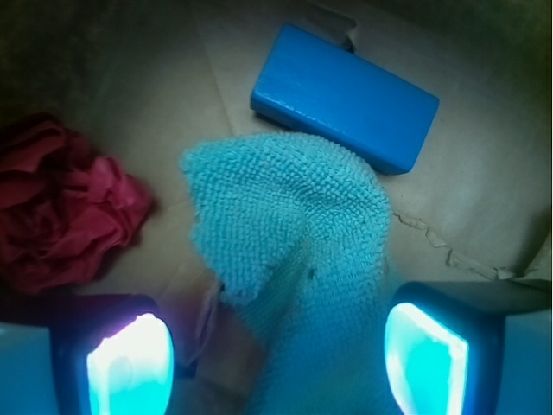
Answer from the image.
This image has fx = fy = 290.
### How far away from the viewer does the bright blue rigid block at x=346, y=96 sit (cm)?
Roughly 9.7cm.

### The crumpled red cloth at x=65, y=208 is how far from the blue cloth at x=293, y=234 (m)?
Roughly 0.079m.

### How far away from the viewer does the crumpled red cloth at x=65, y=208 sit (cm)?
Roughly 9.4cm.

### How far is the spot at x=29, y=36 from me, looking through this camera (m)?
Roughly 0.094m.

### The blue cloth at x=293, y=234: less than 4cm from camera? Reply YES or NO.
NO.

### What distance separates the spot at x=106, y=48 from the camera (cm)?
Roughly 11.6cm.

